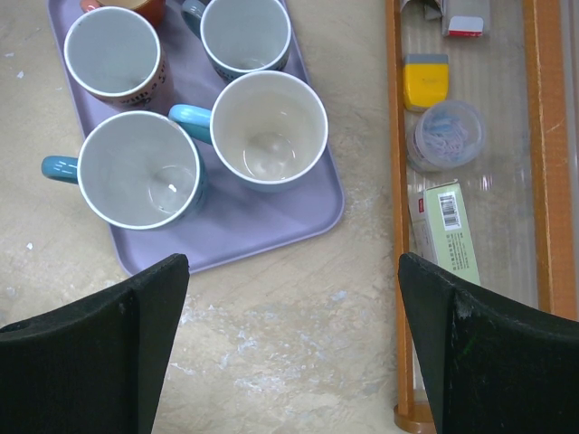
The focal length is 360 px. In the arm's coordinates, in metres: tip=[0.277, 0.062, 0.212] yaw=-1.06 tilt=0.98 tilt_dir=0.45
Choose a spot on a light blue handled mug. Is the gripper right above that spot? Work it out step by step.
Light blue handled mug: pixel (244, 35)
Going straight down, the gripper lands at: (277, 254)
Offset right in the picture ≈ -0.030 m
Offset up in the picture ≈ 0.191 m
Picture right, in the arm's axes = (cos(yaw), sin(yaw)) = (cos(-1.06), sin(-1.06)) = (0.489, -0.872)
Picture up, in the arm's axes = (-sin(yaw), cos(yaw)) = (0.872, 0.489)
Move = offset right × picture right + offset up × picture up = -0.030 × (0.489, -0.872) + 0.191 × (0.872, 0.489) = (0.152, 0.120) m
Target = tip + move = (0.277, 0.062) + (0.152, 0.120) = (0.429, 0.182) m
Length of the move = √(0.152² + 0.120²) = 0.194 m
Lined up (within 0.02 m)? 0.194 ≥ 0.02, so no
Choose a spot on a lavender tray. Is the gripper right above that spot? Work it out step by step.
Lavender tray: pixel (242, 221)
Going straight down, the gripper lands at: (277, 254)
Offset right in the picture ≈ -0.035 m
Offset up in the picture ≈ 0.032 m
Picture right, in the arm's axes = (cos(yaw), sin(yaw)) = (cos(-1.06), sin(-1.06)) = (0.489, -0.872)
Picture up, in the arm's axes = (-sin(yaw), cos(yaw)) = (0.872, 0.489)
Move = offset right × picture right + offset up × picture up = -0.035 × (0.489, -0.872) + 0.032 × (0.872, 0.489) = (0.011, 0.046) m
Target = tip + move = (0.277, 0.062) + (0.011, 0.046) = (0.288, 0.108) m
Length of the move = √(0.011² + 0.046²) = 0.047 m
Lined up (within 0.02 m)? 0.047 ≥ 0.02, so no
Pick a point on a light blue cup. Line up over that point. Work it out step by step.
Light blue cup: pixel (264, 127)
Going straight down, the gripper lands at: (277, 254)
Offset right in the picture ≈ -0.013 m
Offset up in the picture ≈ 0.117 m
Picture right, in the arm's axes = (cos(yaw), sin(yaw)) = (cos(-1.06), sin(-1.06)) = (0.489, -0.872)
Picture up, in the arm's axes = (-sin(yaw), cos(yaw)) = (0.872, 0.489)
Move = offset right × picture right + offset up × picture up = -0.013 × (0.489, -0.872) + 0.117 × (0.872, 0.489) = (0.096, 0.069) m
Target = tip + move = (0.277, 0.062) + (0.096, 0.069) = (0.373, 0.131) m
Length of the move = √(0.096² + 0.069²) = 0.118 m
Already lined up (within 0.02 m)? 0.118 ≥ 0.02, so no
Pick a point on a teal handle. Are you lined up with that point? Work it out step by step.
Teal handle: pixel (59, 167)
Going straight down, the gripper lands at: (277, 254)
Offset right in the picture ≈ -0.158 m
Offset up in the picture ≈ 0.062 m
Picture right, in the arm's axes = (cos(yaw), sin(yaw)) = (cos(-1.06), sin(-1.06)) = (0.489, -0.872)
Picture up, in the arm's axes = (-sin(yaw), cos(yaw)) = (0.872, 0.489)
Move = offset right × picture right + offset up × picture up = -0.158 × (0.489, -0.872) + 0.062 × (0.872, 0.489) = (-0.023, 0.168) m
Target = tip + move = (0.277, 0.062) + (-0.023, 0.168) = (0.254, 0.230) m
Length of the move = √((-0.023)² + 0.168²) = 0.170 m
Lined up (within 0.02 m)? 0.170 ≥ 0.02, so no
